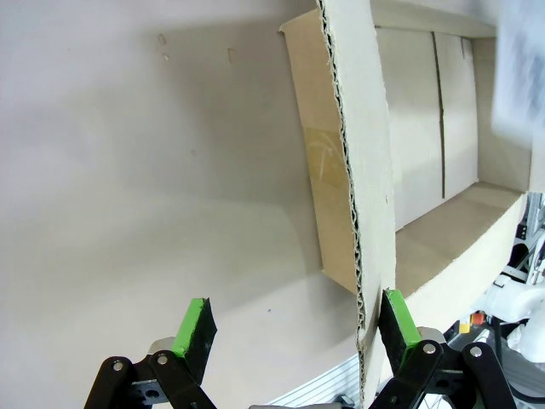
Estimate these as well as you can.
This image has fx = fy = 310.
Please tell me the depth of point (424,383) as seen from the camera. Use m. 0.07 m
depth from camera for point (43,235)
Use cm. 19 cm
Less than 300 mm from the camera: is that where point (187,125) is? yes
